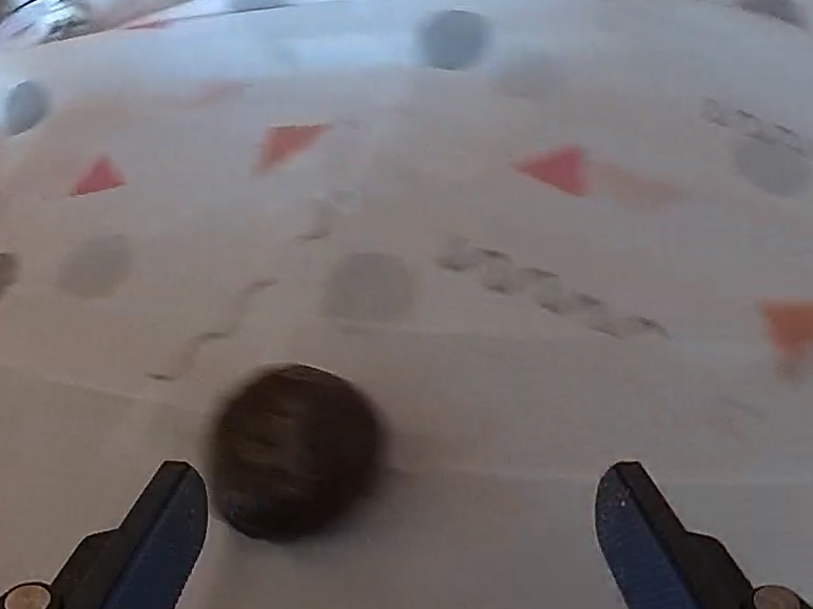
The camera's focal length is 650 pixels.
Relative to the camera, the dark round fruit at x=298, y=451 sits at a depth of 14.0 cm.
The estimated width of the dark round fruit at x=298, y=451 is 4.1 cm.
